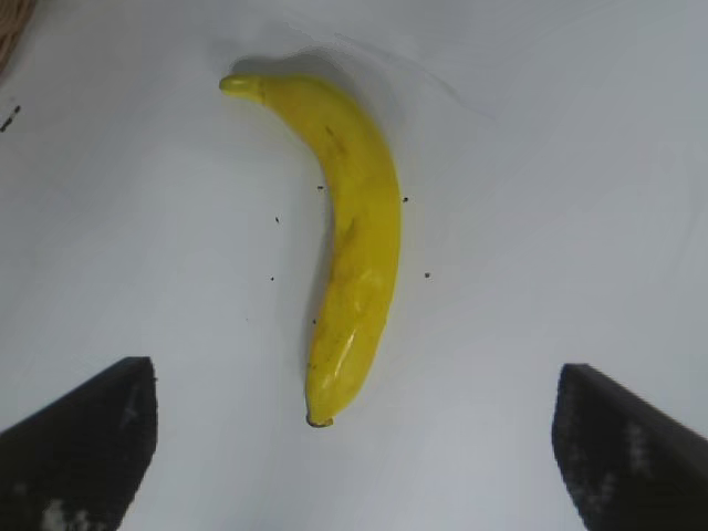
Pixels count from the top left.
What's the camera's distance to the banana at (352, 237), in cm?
Estimated at 28.2 centimeters.
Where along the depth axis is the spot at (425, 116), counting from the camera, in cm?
The camera is 31.3 centimeters from the spot at (425, 116).
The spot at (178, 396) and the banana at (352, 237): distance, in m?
Straight line: 0.133 meters.
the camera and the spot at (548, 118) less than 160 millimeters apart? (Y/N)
N
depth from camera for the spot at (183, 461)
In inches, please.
12.4 inches.
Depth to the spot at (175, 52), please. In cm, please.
30.9 centimeters or so.
